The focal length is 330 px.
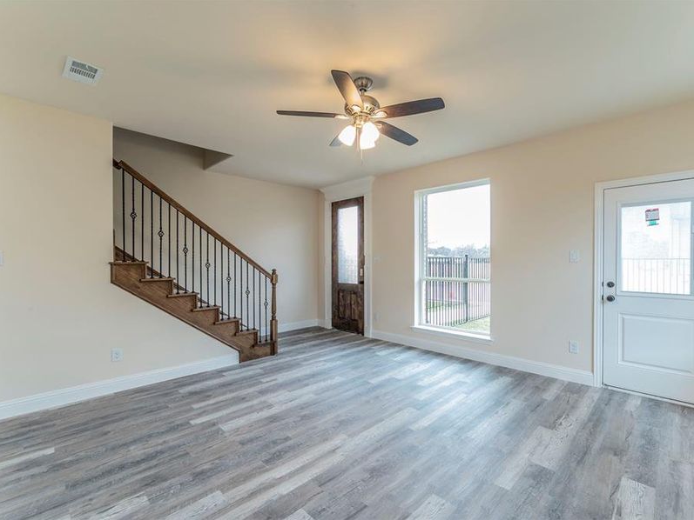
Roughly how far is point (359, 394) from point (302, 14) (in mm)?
3002

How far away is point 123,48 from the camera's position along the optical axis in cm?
220

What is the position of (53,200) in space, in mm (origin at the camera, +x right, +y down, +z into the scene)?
(-2649, -540, 3088)

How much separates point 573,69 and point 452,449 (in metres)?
2.83

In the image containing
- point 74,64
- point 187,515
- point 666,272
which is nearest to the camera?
point 187,515

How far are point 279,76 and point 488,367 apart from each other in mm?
3730

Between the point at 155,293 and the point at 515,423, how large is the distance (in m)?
3.66

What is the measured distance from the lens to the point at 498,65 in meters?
2.23

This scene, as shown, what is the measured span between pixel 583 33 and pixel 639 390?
314cm

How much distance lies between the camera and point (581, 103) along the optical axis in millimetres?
2736

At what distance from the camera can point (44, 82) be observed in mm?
2644

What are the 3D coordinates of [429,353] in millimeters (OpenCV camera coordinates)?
(1157, 1298, 4455)

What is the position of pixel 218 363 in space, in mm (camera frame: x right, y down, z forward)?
(-1556, 1268, 4045)

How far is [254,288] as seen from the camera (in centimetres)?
557

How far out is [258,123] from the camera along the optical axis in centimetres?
329

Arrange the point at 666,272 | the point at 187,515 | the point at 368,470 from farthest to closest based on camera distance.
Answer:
the point at 666,272 → the point at 368,470 → the point at 187,515

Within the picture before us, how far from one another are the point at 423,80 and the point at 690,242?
2738 mm

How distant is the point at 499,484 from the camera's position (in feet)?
6.11

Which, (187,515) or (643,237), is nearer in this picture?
(187,515)

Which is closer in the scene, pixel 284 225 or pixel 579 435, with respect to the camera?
pixel 579 435

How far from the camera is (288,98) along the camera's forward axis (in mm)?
2751

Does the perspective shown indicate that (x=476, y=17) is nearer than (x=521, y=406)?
Yes

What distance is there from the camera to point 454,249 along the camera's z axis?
4.52 metres
